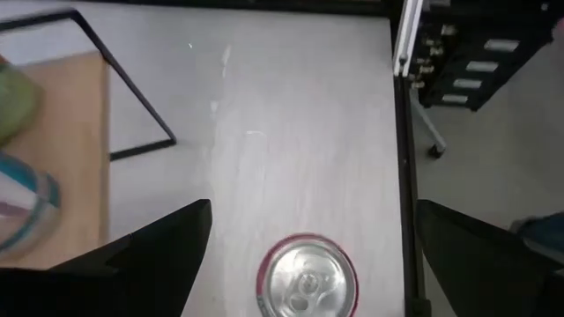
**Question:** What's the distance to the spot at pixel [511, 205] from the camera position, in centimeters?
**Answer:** 113.9 centimeters

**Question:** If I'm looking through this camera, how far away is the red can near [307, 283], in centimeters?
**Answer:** 17.0 centimeters

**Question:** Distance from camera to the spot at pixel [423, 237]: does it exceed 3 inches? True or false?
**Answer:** true

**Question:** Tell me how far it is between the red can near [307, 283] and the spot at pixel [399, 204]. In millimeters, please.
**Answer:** 180 millimeters

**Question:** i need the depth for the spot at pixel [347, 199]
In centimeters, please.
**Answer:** 31.3 centimeters

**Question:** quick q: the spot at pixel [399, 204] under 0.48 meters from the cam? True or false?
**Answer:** true

